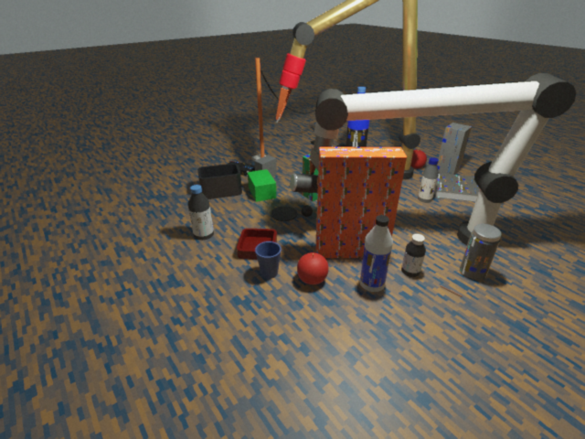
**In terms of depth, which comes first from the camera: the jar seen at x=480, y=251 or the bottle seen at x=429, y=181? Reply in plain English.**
Between the jar seen at x=480, y=251 and the bottle seen at x=429, y=181, the lens is nearest to the jar.

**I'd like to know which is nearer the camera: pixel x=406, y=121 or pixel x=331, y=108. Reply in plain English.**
For pixel x=406, y=121 versus pixel x=331, y=108, closer to the camera is pixel x=331, y=108.

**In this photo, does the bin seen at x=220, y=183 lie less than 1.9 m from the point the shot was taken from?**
yes

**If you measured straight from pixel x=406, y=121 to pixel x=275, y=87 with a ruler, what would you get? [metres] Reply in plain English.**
Taking depth into account, pixel x=406, y=121 and pixel x=275, y=87 are 1.59 m apart.

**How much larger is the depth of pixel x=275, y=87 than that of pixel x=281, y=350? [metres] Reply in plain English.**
How much farther pixel x=275, y=87 is than pixel x=281, y=350 from the camera: 1.91 m.

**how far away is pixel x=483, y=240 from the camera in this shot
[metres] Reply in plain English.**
The depth of pixel x=483, y=240 is 0.90 m.

